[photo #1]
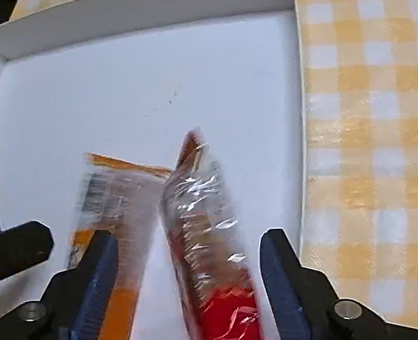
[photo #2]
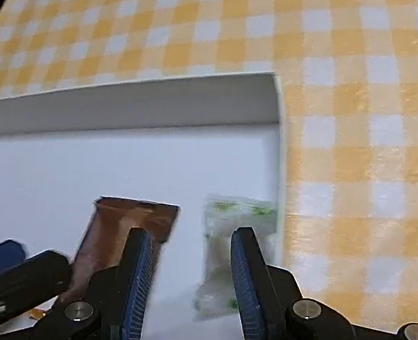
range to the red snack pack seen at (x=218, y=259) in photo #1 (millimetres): 183
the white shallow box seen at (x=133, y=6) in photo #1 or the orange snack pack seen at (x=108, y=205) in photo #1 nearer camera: orange snack pack
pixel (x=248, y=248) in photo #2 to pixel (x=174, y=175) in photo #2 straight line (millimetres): 122
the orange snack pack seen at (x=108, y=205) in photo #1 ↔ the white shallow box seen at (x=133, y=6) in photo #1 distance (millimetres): 163
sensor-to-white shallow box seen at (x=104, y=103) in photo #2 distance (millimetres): 222
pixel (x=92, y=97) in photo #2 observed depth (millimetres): 217
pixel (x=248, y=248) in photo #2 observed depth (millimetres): 108
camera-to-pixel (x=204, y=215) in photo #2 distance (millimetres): 209
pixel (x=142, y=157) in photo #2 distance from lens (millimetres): 235
